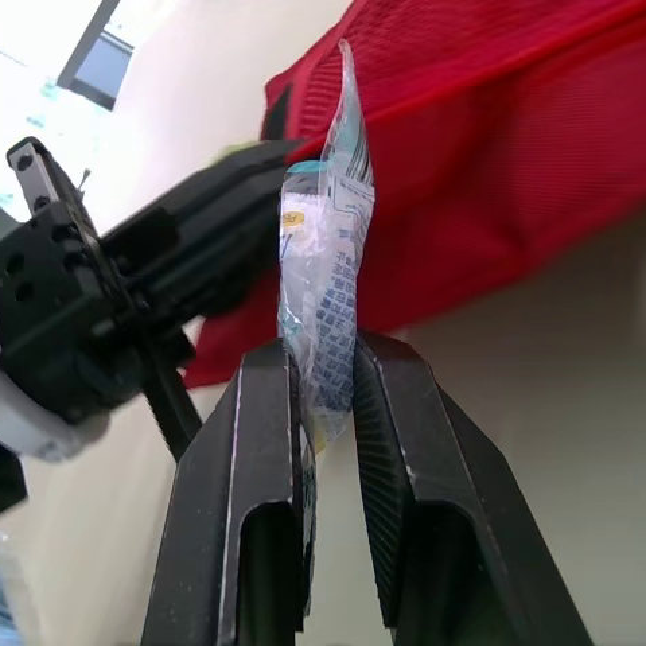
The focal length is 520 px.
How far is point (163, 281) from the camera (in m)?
0.145
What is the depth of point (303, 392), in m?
0.086
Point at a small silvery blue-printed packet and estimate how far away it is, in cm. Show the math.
Position in the image: (329, 194)
Opposite edges: (280, 241), (363, 249)
Apparent size = √((363 - 280)² + (249 - 241)²) = 83 px
Real size ≈ 1.4 cm
Depth = focal length · real size / apparent size = 520 · 1.4 / 83 = 8.8 cm
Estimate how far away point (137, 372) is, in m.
0.147
